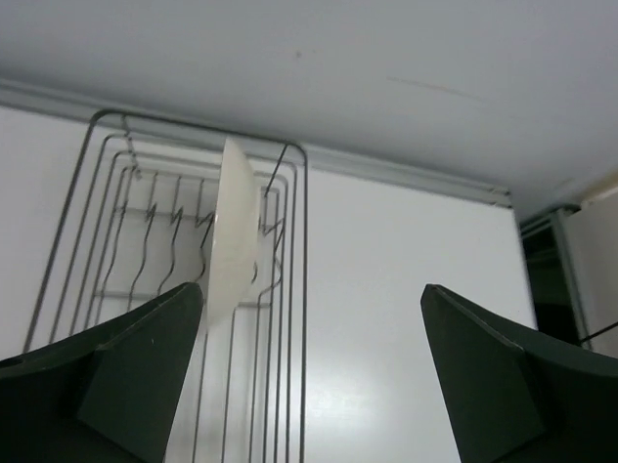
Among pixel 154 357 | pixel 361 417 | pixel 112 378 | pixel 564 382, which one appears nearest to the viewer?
pixel 564 382

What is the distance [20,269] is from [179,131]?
274 mm

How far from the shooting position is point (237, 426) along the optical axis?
0.445 meters

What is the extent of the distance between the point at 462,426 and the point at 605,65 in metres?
0.598

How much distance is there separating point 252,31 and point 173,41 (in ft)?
0.344

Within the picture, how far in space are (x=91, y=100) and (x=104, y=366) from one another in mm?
598

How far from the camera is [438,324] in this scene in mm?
128

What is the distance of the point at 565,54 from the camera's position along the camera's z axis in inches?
19.33

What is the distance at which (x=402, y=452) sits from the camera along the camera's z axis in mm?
486

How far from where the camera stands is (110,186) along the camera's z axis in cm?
51.5

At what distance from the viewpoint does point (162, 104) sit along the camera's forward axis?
59.1cm

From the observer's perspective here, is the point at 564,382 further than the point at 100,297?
No

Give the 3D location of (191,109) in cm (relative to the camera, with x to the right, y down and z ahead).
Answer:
(-18.4, -19.0, 60.4)

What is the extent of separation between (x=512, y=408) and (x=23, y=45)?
657 millimetres

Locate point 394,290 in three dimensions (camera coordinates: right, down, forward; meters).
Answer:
(0.128, 0.089, 0.573)

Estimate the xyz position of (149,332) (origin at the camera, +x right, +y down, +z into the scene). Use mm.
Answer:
(-43, 27, 104)

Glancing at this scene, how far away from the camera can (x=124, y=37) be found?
49.1 cm

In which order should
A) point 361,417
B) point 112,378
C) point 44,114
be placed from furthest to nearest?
point 44,114
point 361,417
point 112,378

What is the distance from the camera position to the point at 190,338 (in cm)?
13.7

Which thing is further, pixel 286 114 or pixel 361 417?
pixel 286 114

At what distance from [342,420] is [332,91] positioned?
0.454m

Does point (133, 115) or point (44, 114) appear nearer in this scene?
point (133, 115)

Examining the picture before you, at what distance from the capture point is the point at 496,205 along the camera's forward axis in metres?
0.713
